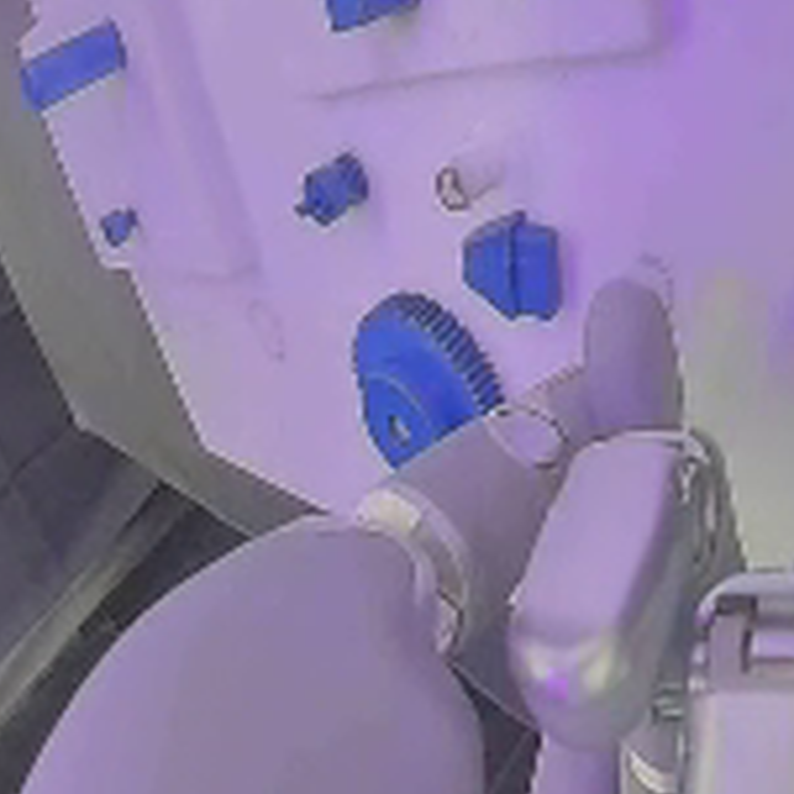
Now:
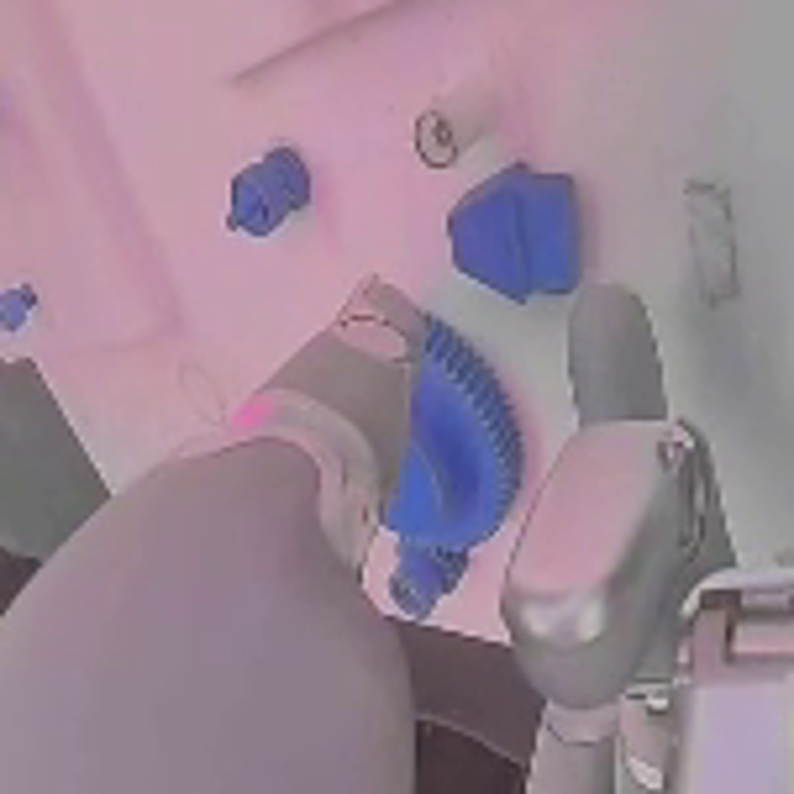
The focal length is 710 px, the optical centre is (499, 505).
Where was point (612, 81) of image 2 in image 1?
[588, 168]
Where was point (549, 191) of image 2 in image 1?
[538, 240]
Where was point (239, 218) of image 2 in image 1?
[307, 206]
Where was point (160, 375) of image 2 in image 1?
[235, 308]
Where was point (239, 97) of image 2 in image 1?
[317, 110]
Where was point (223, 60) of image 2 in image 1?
[307, 82]
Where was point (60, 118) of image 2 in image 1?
[174, 88]
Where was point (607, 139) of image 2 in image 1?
[583, 210]
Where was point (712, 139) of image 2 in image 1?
[658, 227]
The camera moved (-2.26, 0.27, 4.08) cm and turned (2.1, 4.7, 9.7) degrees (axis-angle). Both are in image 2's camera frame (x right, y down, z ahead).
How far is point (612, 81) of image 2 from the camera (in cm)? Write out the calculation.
In image 1: (588, 168)
Lens distortion: too large to triangulate
Depth ≈ 11.7 cm
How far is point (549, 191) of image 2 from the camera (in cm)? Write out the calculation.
In image 1: (538, 240)
Lens distortion: too large to triangulate
Depth ≈ 13.0 cm
